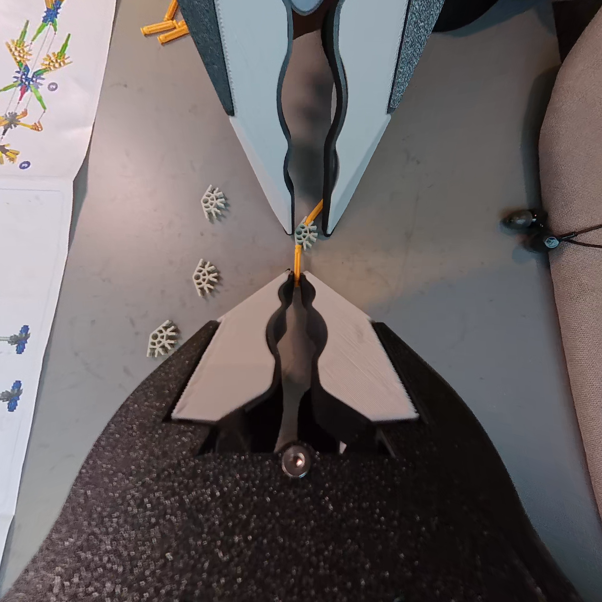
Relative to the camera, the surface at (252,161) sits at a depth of 123 mm.
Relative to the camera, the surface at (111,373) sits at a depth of 145 mm.
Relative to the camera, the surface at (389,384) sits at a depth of 73 mm.
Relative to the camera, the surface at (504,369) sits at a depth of 148 mm.
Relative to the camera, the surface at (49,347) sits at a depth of 146 mm.
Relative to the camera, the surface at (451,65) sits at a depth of 183 mm.
